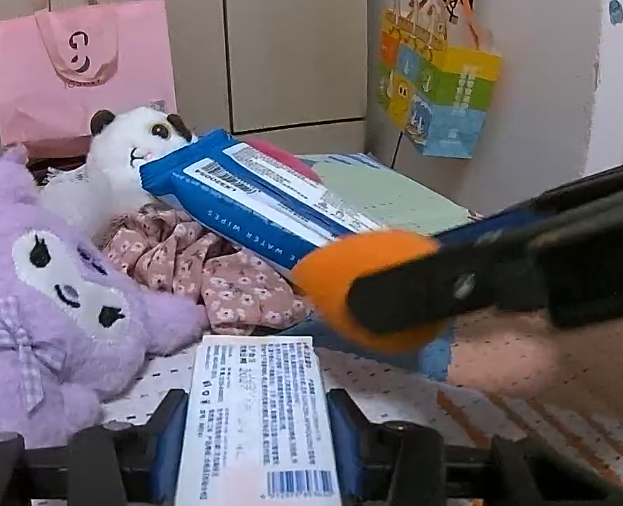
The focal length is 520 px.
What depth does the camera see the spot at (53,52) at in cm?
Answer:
Approximately 79.3cm.
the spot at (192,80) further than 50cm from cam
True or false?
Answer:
True.
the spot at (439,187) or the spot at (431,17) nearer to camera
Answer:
The spot at (431,17).
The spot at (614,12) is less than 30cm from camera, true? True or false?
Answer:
False.
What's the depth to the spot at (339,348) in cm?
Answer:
Approximately 20.5cm.
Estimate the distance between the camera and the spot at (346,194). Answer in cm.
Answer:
Approximately 36.1cm.
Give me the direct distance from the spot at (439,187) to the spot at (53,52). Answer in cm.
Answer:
Approximately 78.6cm.
